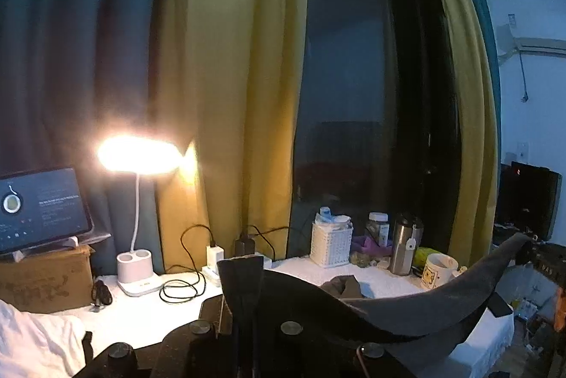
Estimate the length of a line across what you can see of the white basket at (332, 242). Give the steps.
Real span ≈ 11.9 cm
Edges: (310, 244), (350, 247)
Span in pixels = √((350 − 310)² + (247 − 244)²) = 40 px
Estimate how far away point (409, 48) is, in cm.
92.0
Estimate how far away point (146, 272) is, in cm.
60.2
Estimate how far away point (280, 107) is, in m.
0.60
